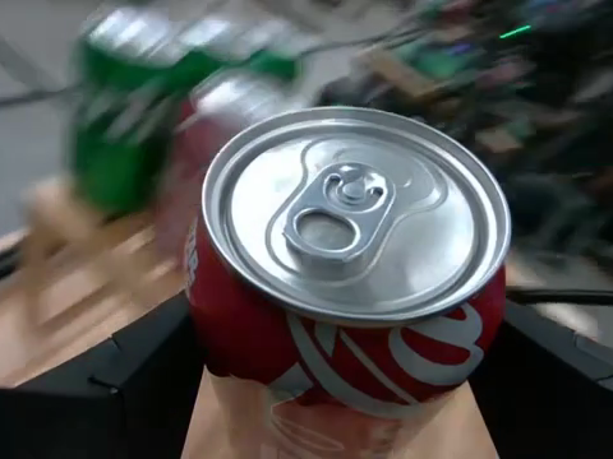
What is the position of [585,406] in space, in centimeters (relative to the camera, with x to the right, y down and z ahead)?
(4.2, 2.7, 6.3)

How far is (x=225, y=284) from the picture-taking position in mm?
70

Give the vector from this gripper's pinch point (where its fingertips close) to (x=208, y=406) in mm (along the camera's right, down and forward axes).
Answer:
(-101, 150, 283)

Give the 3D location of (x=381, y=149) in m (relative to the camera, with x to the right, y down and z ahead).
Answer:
(0.015, -0.016, 0.085)

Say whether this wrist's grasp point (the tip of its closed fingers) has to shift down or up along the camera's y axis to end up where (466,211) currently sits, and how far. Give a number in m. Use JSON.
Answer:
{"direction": "up", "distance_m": 0.023}

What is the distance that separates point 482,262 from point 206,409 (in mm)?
383

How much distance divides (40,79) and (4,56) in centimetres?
21.0

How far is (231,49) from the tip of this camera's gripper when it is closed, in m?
0.217

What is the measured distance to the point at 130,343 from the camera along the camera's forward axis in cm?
7.1

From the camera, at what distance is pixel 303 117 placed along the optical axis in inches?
3.50

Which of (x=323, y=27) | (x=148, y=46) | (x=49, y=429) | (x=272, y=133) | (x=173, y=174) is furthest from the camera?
(x=323, y=27)

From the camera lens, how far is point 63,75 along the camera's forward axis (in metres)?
2.070

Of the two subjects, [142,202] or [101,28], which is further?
[142,202]

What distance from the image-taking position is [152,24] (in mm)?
238

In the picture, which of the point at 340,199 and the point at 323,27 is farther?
the point at 323,27

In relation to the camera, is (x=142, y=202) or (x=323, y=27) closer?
(x=142, y=202)

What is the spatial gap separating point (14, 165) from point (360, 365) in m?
1.899

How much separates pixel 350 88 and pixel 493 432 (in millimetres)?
2253

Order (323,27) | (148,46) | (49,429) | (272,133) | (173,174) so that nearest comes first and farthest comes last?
(49,429) < (272,133) < (148,46) < (173,174) < (323,27)

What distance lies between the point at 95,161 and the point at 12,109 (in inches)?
76.57

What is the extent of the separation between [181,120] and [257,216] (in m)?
0.199

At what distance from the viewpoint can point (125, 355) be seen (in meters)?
0.067

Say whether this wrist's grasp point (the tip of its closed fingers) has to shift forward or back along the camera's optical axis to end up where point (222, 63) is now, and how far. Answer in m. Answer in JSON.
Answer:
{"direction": "forward", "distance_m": 0.158}

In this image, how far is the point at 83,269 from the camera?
1.422ft

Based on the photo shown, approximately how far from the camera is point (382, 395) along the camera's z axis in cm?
6.9

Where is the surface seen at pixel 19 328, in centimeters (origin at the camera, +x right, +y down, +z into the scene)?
(-26.2, 9.0, 36.6)

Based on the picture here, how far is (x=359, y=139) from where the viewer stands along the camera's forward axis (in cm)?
8.7
